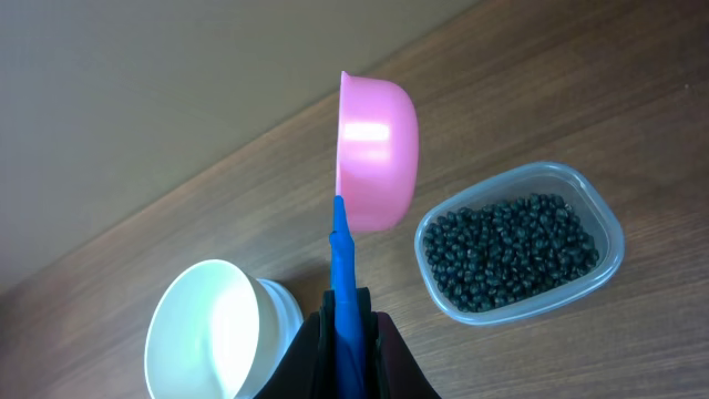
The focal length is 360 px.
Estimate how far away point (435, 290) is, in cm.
32.2
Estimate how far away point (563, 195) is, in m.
0.332
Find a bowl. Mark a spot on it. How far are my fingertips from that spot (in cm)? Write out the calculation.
Where the fingertips would meet: at (350, 330), depth ≈ 9.5 cm
Bowl: at (545, 177), depth ≈ 32.4 cm
Ahead = object depth - fingertip depth = 32.4 - 9.5 = 22.9 cm
Right of the fingertips ≈ 17.7 cm
Down from the fingertips ≈ -5.4 cm
Total distance = sqrt(ahead^2 + right^2 + down^2) = sqrt(22.9^2 + 17.7^2 + (-5.4)^2) = 29.4 cm
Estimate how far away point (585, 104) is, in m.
0.393
